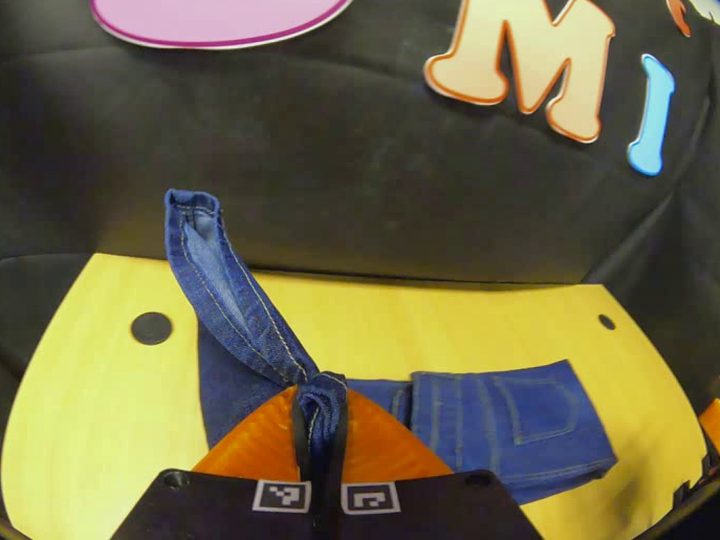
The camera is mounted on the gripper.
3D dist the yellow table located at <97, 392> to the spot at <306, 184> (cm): 35.4
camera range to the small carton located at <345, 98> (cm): no small carton visible
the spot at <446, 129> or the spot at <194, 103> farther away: spot at <446, 129>
